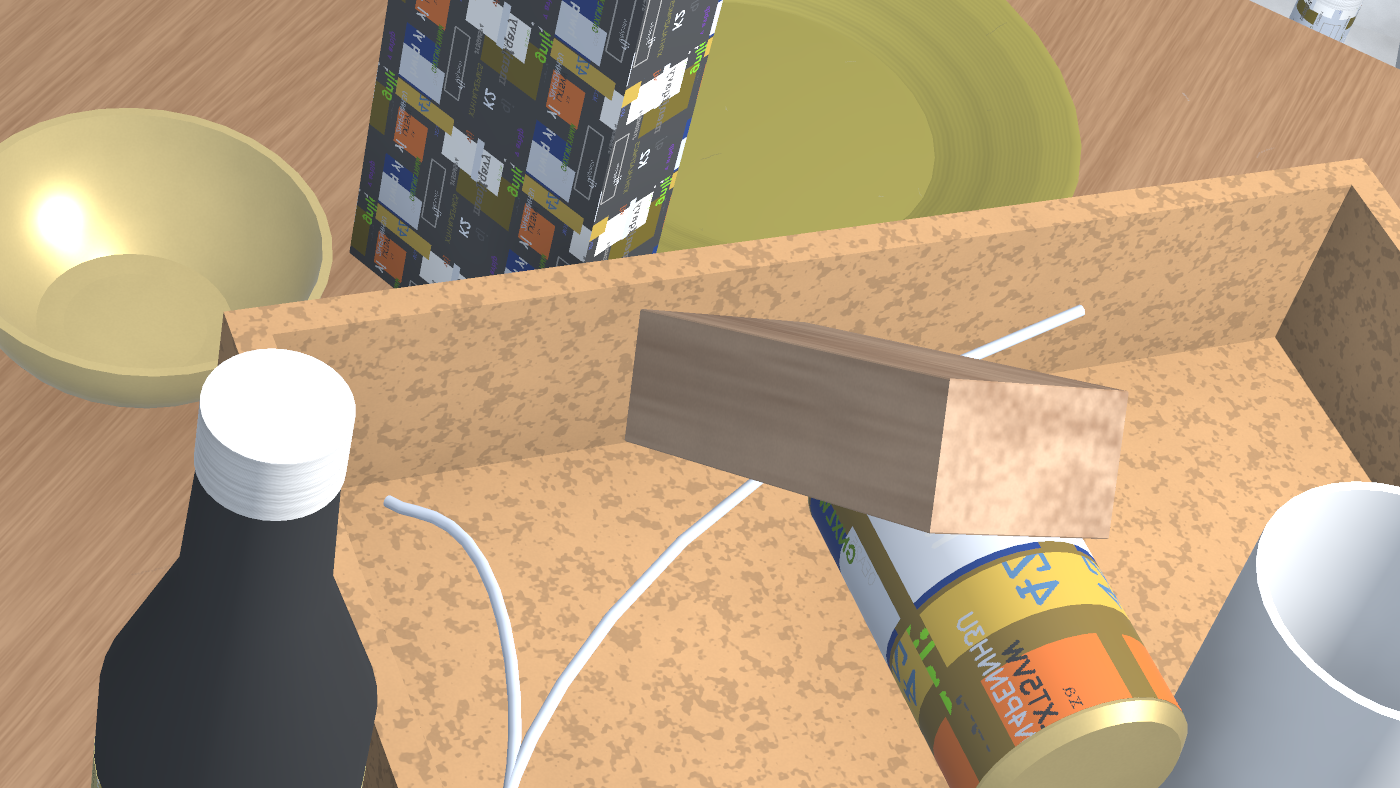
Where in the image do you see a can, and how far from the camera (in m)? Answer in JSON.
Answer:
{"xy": [1009, 655], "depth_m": 0.759}

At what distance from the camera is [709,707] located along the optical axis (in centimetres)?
80.6

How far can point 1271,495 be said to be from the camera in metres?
0.91

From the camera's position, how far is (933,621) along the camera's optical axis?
0.78 meters

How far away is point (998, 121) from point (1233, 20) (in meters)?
0.14

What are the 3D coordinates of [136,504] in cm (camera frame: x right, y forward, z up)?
(-16.3, 81.8, -3.2)

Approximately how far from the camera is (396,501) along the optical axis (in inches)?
31.07

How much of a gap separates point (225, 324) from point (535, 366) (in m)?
0.10

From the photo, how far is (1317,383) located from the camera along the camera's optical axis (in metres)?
0.94

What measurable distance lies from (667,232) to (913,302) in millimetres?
101

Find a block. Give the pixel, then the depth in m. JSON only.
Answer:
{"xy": [880, 425], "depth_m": 0.688}

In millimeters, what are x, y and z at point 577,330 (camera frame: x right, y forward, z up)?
(-36, 818, 18)

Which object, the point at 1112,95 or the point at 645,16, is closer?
the point at 645,16

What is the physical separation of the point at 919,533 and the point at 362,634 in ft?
0.55

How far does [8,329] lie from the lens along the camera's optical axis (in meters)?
0.80

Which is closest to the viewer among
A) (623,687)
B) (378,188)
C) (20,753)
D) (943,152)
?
(20,753)

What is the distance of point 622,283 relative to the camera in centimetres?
81.1

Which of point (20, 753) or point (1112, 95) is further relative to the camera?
point (1112, 95)

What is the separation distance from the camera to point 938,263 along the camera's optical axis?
0.86 metres
